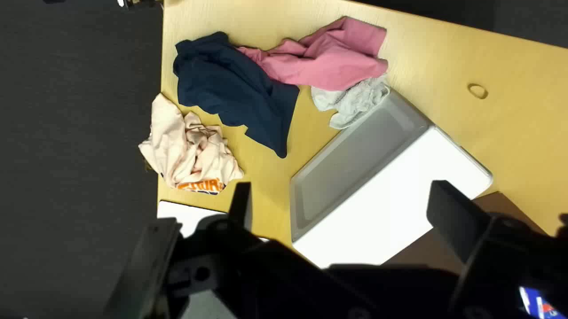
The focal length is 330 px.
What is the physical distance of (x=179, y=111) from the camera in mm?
791

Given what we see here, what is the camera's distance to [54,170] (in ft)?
5.878

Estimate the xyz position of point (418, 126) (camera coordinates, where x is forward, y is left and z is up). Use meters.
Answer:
(0.560, -0.231, 0.059)

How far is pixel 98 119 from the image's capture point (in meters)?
1.656

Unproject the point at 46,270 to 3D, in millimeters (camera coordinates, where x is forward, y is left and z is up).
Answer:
(2163, 1576, -735)

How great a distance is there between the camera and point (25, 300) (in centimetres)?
229.6

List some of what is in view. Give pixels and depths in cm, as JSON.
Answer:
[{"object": "pale yellow wooden table", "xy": [523, 110], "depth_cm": 79.0}, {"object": "rumpled pink cloth", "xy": [333, 67], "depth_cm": 68.5}, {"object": "smooth white plastic-looking box", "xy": [390, 200], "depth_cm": 58.5}, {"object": "crumpled navy-blue fabric cloth", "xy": [234, 84], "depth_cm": 68.1}]

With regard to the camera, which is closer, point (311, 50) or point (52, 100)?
point (311, 50)

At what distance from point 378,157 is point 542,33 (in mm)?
1440

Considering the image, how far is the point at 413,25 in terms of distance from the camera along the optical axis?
698 millimetres

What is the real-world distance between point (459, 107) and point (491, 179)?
0.281 m

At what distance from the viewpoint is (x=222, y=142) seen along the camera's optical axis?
802 mm

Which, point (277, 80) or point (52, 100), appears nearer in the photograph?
point (277, 80)

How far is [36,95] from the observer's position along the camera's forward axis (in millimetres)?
1586

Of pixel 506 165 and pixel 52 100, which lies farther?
pixel 52 100

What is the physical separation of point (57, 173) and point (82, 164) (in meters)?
0.160

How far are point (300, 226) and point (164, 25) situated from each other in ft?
1.730

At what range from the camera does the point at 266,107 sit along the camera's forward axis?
71.2 cm
